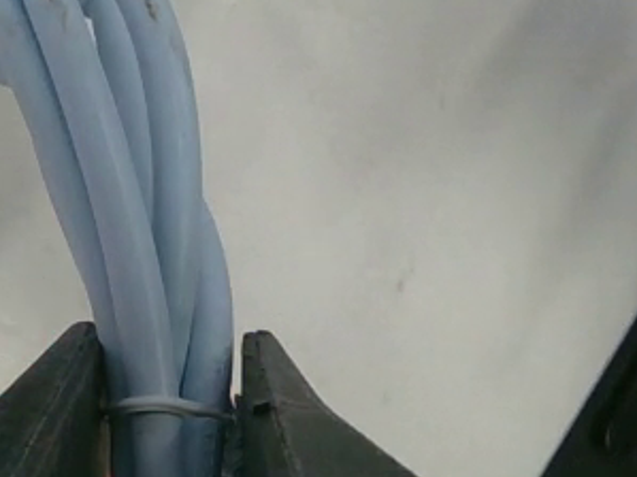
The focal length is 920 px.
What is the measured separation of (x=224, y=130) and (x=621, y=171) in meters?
0.203

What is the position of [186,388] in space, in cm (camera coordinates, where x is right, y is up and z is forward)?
(-1.8, -2.0, 12.3)

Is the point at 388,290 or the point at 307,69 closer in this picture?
the point at 307,69

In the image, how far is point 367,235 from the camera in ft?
1.173

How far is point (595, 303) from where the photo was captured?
1.415 feet

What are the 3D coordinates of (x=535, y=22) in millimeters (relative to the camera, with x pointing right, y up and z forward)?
(89, 90, 398)

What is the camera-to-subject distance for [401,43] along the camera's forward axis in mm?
360

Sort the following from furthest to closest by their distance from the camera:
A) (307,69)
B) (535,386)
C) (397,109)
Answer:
(535,386) → (397,109) → (307,69)

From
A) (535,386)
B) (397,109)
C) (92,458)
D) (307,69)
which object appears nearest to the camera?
(92,458)

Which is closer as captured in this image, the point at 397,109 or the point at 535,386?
the point at 397,109

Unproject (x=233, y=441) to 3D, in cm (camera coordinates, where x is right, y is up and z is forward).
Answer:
(-1.2, -2.7, 12.3)

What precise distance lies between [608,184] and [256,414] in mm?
353

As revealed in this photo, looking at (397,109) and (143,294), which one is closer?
(143,294)

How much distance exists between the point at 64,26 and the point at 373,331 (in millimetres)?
263

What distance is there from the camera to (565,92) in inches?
16.18

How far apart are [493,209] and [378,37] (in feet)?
0.294

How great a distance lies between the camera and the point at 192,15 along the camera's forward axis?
31.0 centimetres

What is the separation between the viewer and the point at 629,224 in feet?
1.441

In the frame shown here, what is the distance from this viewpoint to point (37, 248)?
0.285m

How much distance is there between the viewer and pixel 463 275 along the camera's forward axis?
386mm

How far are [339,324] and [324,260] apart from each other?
0.085ft

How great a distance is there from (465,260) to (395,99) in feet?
0.244

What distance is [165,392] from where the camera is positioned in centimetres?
11.9
